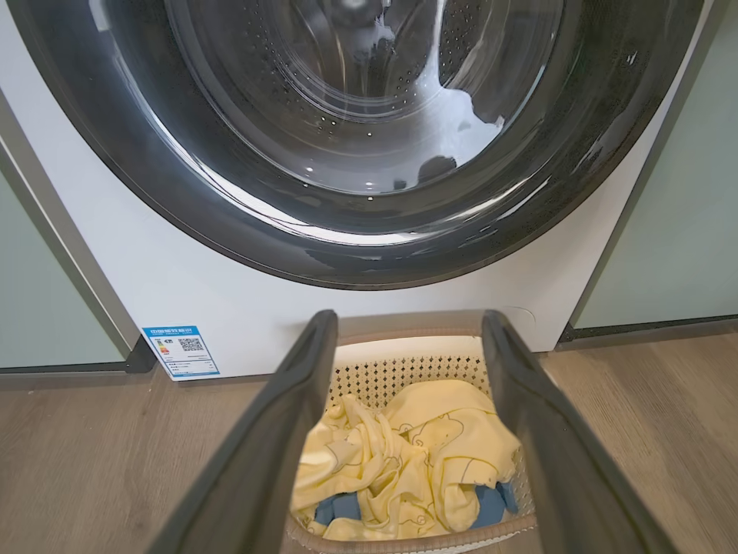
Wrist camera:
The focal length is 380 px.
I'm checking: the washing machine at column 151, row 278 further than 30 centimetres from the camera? yep
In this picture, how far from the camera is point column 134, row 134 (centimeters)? 31.5 centimetres
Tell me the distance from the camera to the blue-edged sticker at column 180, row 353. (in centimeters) 54.0 centimetres
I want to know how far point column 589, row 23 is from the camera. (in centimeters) 26.4 centimetres
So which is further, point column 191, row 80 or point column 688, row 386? point column 688, row 386
